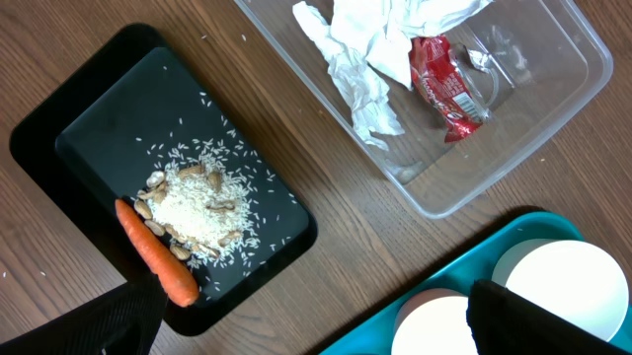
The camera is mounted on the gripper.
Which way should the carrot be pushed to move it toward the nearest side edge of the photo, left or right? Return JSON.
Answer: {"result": "left"}
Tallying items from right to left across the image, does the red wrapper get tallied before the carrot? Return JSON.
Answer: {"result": "yes"}
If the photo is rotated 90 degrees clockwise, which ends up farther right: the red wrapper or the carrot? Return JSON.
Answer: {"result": "the red wrapper"}
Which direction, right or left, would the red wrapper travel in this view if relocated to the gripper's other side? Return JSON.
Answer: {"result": "left"}
